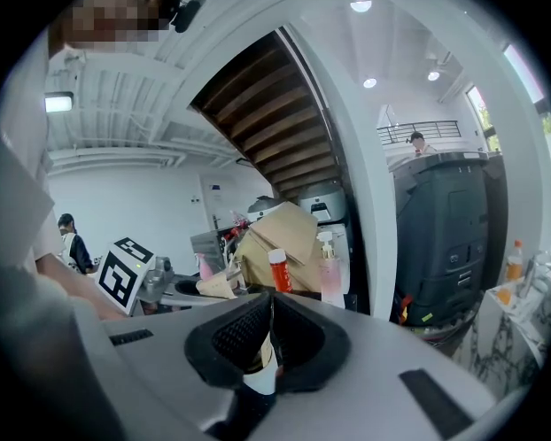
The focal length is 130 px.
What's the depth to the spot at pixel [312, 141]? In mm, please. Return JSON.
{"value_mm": 1724}

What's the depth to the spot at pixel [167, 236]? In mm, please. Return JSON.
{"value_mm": 2001}

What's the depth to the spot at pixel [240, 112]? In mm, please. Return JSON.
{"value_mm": 1394}

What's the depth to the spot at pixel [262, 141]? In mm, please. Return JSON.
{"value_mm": 1743}

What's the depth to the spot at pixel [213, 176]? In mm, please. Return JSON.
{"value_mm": 2909}

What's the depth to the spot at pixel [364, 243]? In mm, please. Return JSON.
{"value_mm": 1258}

